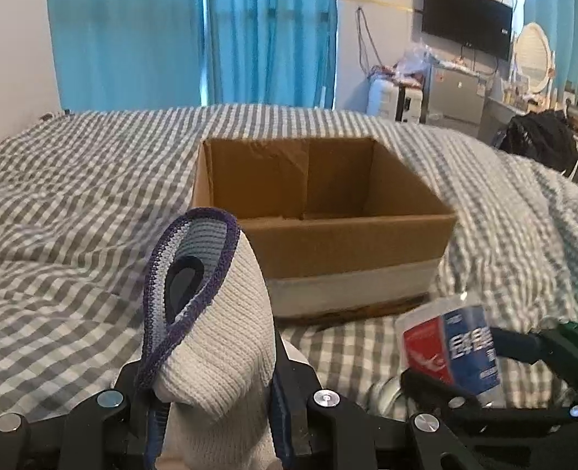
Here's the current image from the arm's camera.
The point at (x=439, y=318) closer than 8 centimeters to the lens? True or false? false
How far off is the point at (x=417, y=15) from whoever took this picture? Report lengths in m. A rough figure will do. 1.81 meters from the camera.
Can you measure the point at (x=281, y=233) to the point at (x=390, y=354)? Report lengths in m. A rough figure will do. My estimate is 0.14 meters.
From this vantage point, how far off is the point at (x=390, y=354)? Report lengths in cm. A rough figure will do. Depth: 27 centimeters.
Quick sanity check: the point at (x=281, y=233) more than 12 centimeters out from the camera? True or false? true
